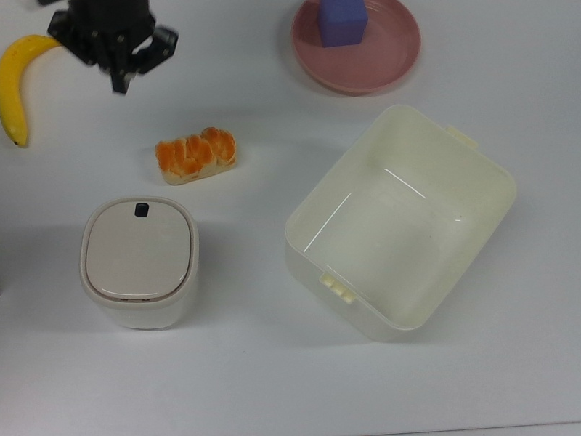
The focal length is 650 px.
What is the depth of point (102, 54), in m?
0.638
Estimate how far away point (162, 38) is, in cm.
62.7
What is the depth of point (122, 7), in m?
0.559
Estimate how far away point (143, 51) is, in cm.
66.2
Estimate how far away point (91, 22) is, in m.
0.572
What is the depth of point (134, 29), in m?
0.608
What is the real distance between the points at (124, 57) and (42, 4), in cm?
13.4
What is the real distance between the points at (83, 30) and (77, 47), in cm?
2.9
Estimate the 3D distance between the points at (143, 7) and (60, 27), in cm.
10.0
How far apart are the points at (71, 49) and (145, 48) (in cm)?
7.3
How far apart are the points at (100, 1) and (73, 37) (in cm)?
10.9
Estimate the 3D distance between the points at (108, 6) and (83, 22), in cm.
3.7
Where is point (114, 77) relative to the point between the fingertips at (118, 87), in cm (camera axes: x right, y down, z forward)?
0.1, -0.7, -2.7
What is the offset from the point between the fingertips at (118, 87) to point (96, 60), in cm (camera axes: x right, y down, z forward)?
-1.4, -2.1, -4.6
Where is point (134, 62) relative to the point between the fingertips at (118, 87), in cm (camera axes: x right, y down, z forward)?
2.6, -1.9, -4.9
